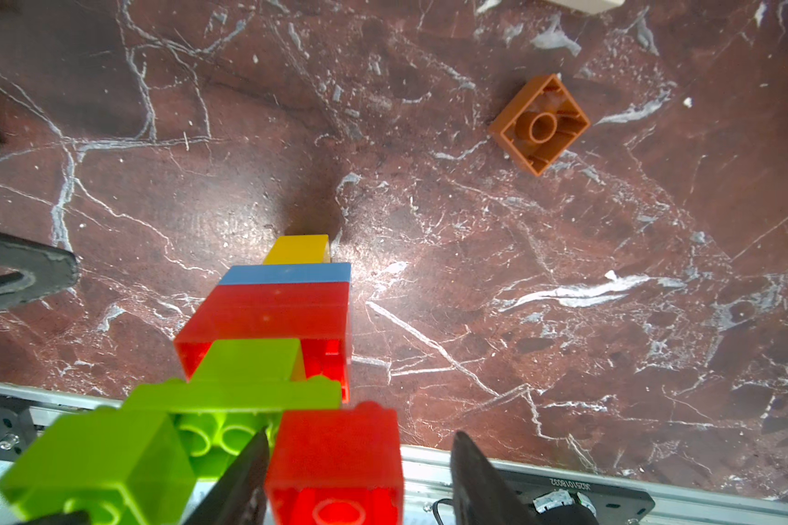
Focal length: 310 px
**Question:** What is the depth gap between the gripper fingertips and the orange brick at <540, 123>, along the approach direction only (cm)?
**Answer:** Roughly 11.1 cm ahead of the tips.

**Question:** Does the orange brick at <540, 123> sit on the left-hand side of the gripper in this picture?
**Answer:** no

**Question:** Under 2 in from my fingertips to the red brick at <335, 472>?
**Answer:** yes

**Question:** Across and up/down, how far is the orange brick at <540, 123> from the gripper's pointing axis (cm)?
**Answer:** It's 9.1 cm to the right and 8.0 cm up.

